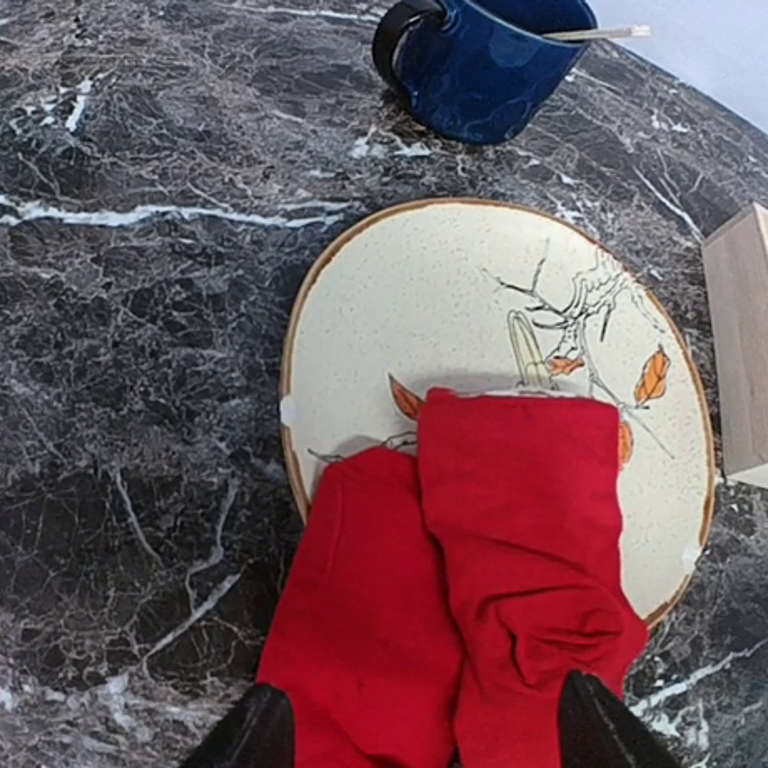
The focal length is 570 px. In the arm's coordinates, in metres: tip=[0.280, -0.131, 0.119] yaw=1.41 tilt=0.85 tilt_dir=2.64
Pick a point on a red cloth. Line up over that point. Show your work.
Red cloth: at (366, 651)
Going straight down, the gripper lands at: (320, 660)
Gap right in the picture ≈ 0.015 m
Gap up in the picture ≈ 0.002 m
Picture right, in the arm's axes = (cos(yaw), sin(yaw)) = (cos(1.41), sin(1.41)) = (0.160, 0.987)
Picture up, in the arm's axes = (-sin(yaw), cos(yaw)) = (-0.987, 0.160)
Move = gap right × picture right + gap up × picture up = 0.015 × (0.160, 0.987) + 0.002 × (-0.987, 0.160) = (0.000, 0.015) m
Goal = tip + move = (0.280, -0.131) + (0.000, 0.015) = (0.280, -0.116) m
Length of the move = √(0.000² + 0.015²) = 0.015 m
Lined up to begin with (within 0.02 m)? 0.015 < 0.02, so yes
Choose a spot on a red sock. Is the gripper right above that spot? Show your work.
Red sock: at (518, 471)
Going straight down, the gripper lands at: (320, 660)
Gap right in the picture ≈ 0.067 m
Gap up in the picture ≈ 0.066 m
Picture right, in the arm's axes = (cos(yaw), sin(yaw)) = (cos(1.41), sin(1.41)) = (0.160, 0.987)
Picture up, in the arm's axes = (-sin(yaw), cos(yaw)) = (-0.987, 0.160)
Move = gap right × picture right + gap up × picture up = 0.067 × (0.160, 0.987) + 0.066 × (-0.987, 0.160) = (-0.054, 0.077) m
Goal = tip + move = (0.280, -0.131) + (-0.054, 0.077) = (0.226, -0.054) m
Length of the move = √((-0.054)² + 0.077²) = 0.094 m
Lined up (within 0.02 m)? 0.094 ≥ 0.02, so no
